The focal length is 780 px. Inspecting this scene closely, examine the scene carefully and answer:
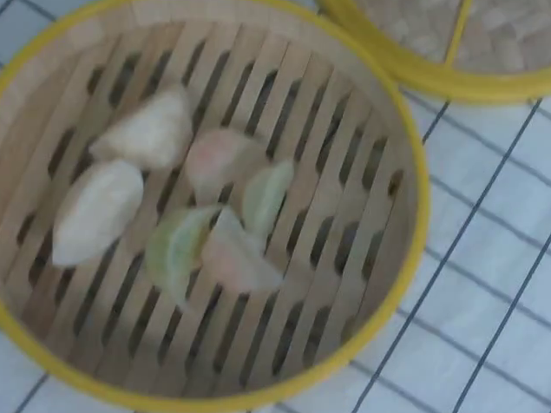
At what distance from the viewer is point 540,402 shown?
1.359 feet

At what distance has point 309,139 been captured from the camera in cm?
41.6

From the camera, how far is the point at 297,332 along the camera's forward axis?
1.303 feet

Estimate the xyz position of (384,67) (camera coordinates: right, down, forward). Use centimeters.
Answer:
(6.0, -7.7, 43.1)

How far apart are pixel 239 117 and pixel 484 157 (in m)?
0.143

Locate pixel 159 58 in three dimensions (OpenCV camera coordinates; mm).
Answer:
(-60, -77, 419)

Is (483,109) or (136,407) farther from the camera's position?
(483,109)

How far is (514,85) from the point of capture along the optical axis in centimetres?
43.0

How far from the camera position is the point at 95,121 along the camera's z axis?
0.415m

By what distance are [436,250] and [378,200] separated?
5.1 cm

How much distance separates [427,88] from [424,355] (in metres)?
0.147

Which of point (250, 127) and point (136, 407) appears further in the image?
point (250, 127)

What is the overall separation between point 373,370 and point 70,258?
16.3cm

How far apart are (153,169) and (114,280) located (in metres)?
0.058

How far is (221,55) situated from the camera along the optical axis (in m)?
0.419

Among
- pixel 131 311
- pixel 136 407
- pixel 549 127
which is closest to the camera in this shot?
pixel 136 407

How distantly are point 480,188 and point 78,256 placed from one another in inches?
8.57

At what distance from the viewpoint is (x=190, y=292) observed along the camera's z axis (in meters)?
0.403

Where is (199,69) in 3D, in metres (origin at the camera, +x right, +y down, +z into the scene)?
(-0.039, -0.070, 0.414)

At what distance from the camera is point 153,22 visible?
409mm

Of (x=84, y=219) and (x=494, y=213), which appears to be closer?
(x=84, y=219)

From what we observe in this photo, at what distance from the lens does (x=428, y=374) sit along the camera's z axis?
16.37 inches

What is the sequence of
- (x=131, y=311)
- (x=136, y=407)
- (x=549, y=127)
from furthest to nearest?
1. (x=549, y=127)
2. (x=131, y=311)
3. (x=136, y=407)
